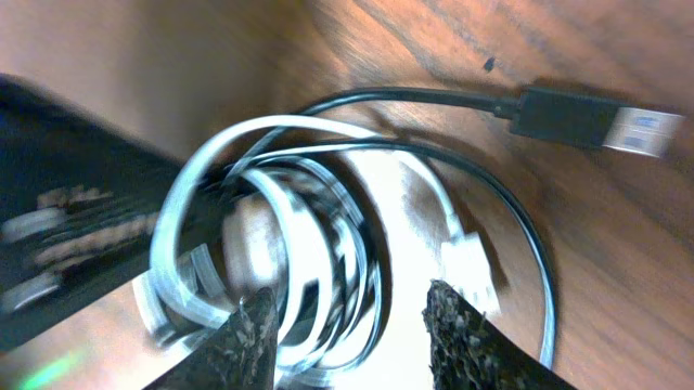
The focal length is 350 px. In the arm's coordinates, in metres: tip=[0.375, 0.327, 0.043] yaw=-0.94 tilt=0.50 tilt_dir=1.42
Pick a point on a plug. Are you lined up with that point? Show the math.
Plug: pixel (463, 256)
Where the gripper would land: (388, 272)
Gap right in the image ≈ 0.028 m
Gap up in the image ≈ 0.009 m
Image right, in the arm's axes = (cos(yaw), sin(yaw)) = (cos(-0.94), sin(-0.94)) = (0.590, -0.808)
Image up, in the arm's axes = (-sin(yaw), cos(yaw)) = (0.808, 0.590)
Move = gap right × image right + gap up × image up = 0.028 × (0.590, -0.808) + 0.009 × (0.808, 0.590) = (0.024, -0.017) m
Goal = tip + move = (0.375, 0.327) + (0.024, -0.017) = (0.399, 0.310) m
Distance to move = √(0.024² + (-0.017)²) = 0.029 m
Lined up (within 0.02 m)? 0.029 ≥ 0.02, so no
